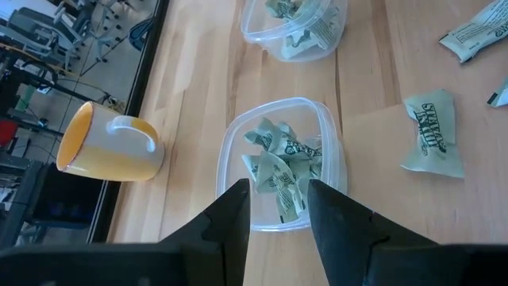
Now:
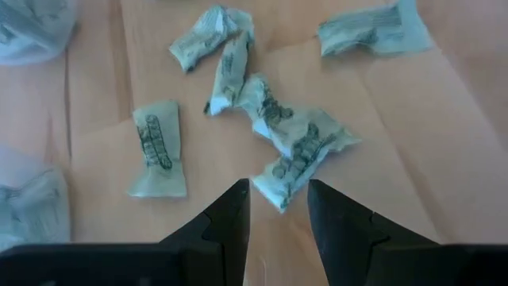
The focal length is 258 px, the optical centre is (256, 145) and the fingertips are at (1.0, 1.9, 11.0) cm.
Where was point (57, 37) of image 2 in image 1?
[335, 39]
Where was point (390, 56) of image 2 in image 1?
out of view
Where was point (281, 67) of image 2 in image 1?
out of view
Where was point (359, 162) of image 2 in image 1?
out of view
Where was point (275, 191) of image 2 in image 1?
out of view
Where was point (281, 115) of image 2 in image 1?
out of view
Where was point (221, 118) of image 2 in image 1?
[505, 110]
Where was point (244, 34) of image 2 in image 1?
out of view
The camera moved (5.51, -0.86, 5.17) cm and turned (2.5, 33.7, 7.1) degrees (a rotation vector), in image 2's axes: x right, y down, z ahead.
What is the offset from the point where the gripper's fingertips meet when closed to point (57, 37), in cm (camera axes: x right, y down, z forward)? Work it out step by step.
Same point in image 1: (335, 39)
Lens distortion: small
Without the rotation = (335, 39) rotated by (-2.5, -33.7, -7.1) degrees = (166, 52)
Disparity in x = 166 - 57 = 109 px
Pixels from centre = 166 - 256 = -90 px
Depth = (focal length * move right - pixels from centre * move ahead) / disparity = (258 * 5.51 - (-90) * 5.17) / 109 = (1421.58 - (-465.3)) / 109 = 1886.88 / 109 = 17.3 cm
Right of the camera: about -13.5 cm
Down from the camera: about -7.3 cm
From the fingertips = (right, down, depth) - fingertips = (-13.5, -7.3, 17.3) - (1.0, 1.9, 11.0) = (-14.5, -9.2, 6.3) cm
Between the fingers? no
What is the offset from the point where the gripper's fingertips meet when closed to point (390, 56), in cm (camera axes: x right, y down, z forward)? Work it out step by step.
Same point in image 1: out of view, so can't triangulate
Depth: about 14.0 cm
Right of the camera = (x - centre x) * depth / focal length = (390 - 256) * 14.0 / 258 = 7.3 cm
Down from the camera = (y - centre y) * depth / focal length = (56 - 145) * 14.0 / 258 = -4.8 cm
From the fingertips = (right, down, depth) - fingertips = (7.3, -4.8, 14.0) - (1.0, 1.9, 11.0) = (6.3, -6.7, 3.0) cm
Between the fingers? no
